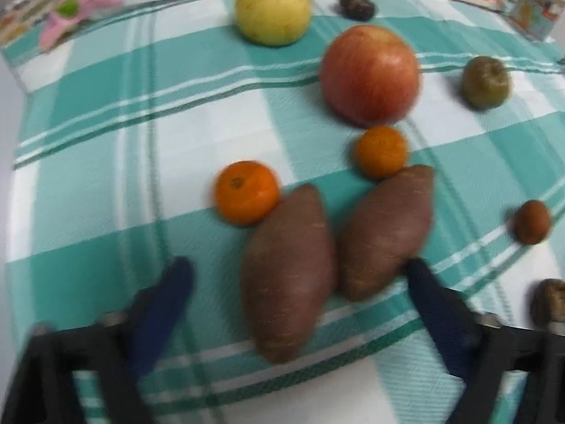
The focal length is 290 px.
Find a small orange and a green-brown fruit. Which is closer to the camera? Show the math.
Small orange: at (247, 191), depth: about 13.1 cm
Green-brown fruit: at (485, 81), depth: about 18.7 cm
Depths: 13.1 < 18.7
Closer to the camera: small orange
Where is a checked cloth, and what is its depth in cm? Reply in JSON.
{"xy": [89, 207], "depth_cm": 13.8}
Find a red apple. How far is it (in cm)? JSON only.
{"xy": [370, 74], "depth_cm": 14.8}
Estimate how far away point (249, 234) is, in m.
0.144
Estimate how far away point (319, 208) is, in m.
0.126
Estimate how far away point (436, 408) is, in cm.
10.2
